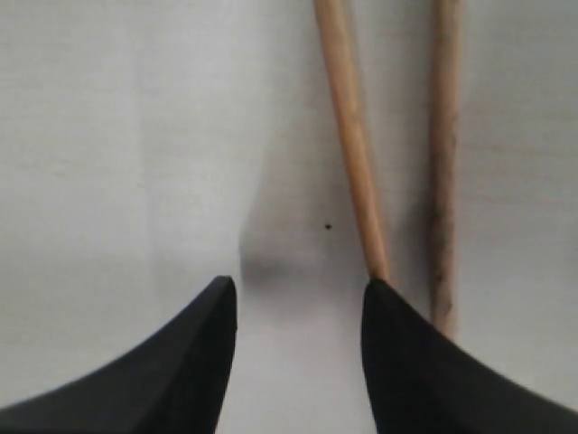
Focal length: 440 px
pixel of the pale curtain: Pale curtain not found.
can see the chopsticks: True.
measured depth of pixel (41, 116): 0.113 meters.
pixel (95, 419) depth (from camera): 0.054 meters.
